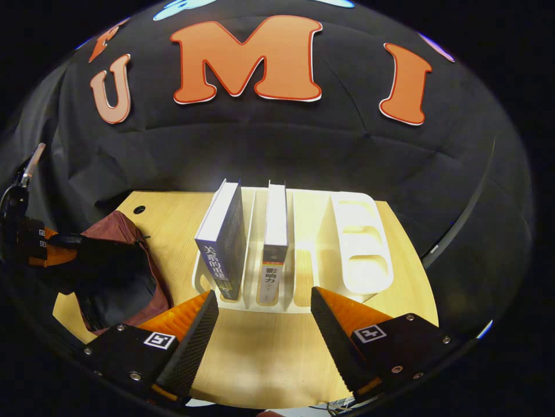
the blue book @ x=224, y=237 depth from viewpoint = 23.7 cm
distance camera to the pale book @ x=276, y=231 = 23.1 cm
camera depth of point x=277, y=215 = 26.2 cm
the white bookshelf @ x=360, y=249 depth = 29.5 cm
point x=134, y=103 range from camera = 32.6 cm
